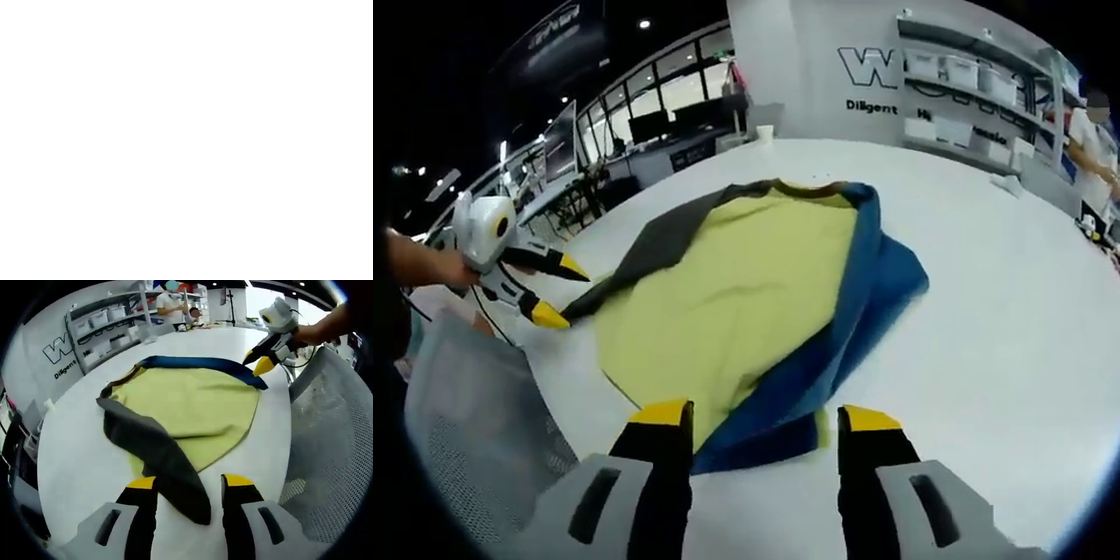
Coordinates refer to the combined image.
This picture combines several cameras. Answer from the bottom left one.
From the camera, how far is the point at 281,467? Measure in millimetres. 124mm
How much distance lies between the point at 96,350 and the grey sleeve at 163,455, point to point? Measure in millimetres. 2423mm
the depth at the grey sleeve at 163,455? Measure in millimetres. 150mm
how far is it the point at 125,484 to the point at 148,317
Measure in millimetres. 2742mm
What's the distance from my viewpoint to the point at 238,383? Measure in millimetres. 250mm
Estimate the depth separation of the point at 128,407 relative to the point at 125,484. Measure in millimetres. 109mm
